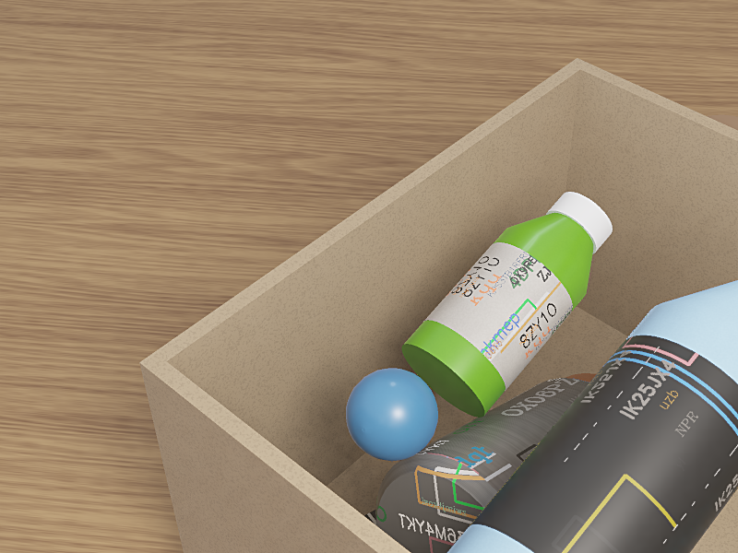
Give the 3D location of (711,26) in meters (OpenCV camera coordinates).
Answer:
(0.283, -0.207, 0.969)

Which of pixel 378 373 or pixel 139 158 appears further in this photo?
pixel 139 158

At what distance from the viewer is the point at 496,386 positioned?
52.5 cm

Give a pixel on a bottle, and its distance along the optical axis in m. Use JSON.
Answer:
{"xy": [508, 305], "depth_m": 0.526}

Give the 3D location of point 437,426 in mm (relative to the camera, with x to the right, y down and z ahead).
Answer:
(39, 85, 665)

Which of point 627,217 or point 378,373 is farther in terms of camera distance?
point 627,217

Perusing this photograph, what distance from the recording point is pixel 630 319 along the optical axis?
2.306 ft

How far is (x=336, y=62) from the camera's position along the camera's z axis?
94.2cm

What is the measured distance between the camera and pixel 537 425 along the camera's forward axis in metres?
0.520

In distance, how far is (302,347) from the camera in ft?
1.809

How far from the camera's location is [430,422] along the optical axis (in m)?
0.495

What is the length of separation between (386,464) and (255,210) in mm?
239

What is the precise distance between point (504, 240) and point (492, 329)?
0.160ft

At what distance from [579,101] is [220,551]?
305 mm

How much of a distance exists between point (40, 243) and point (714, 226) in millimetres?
438

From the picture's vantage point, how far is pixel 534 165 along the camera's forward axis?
2.099 feet

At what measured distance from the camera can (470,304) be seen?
0.528 metres
